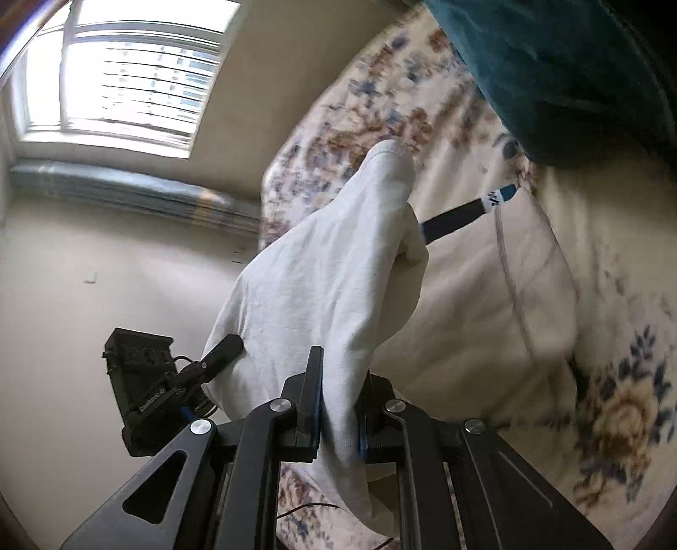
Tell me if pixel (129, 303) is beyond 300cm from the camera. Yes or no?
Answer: no
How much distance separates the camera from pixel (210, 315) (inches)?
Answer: Somewhere near 74.5in.
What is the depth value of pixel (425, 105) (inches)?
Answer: 16.3in.
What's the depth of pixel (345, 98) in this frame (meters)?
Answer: I'd estimate 0.709m.
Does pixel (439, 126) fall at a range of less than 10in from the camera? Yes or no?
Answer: no
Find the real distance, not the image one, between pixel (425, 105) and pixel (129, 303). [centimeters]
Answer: Around 213.3cm.
